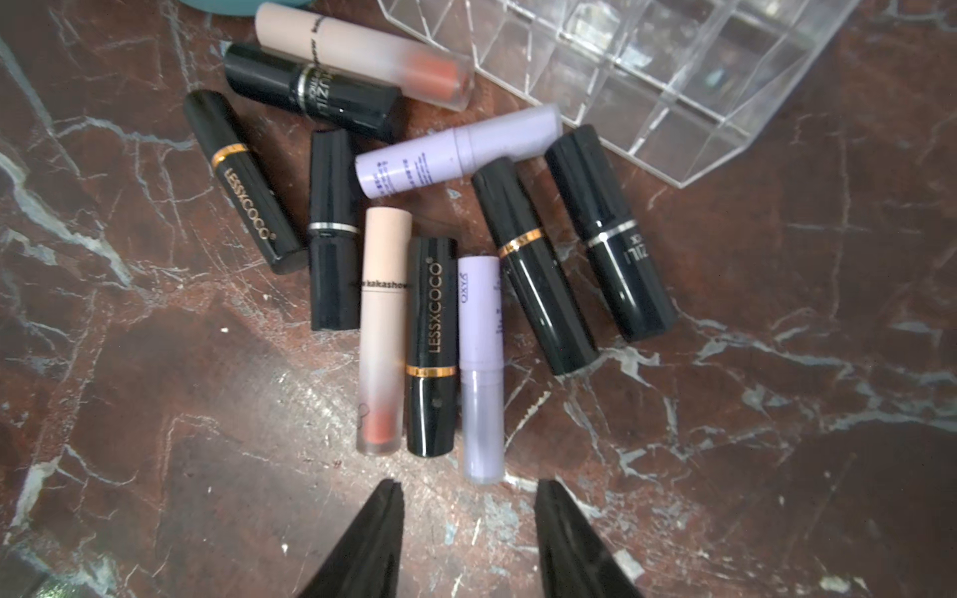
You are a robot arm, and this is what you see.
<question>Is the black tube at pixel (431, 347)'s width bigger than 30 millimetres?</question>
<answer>No</answer>
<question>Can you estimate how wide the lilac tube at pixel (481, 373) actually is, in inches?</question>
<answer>0.7 inches wide.</answer>
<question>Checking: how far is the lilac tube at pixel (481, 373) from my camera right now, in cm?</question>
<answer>Roughly 12.9 centimetres.</answer>
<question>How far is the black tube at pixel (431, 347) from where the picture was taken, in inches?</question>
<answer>5.1 inches from the camera.</answer>
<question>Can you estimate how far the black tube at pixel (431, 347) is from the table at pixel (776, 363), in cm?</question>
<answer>I get 13.3 centimetres.</answer>
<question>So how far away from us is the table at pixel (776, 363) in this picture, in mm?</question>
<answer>130 millimetres.</answer>
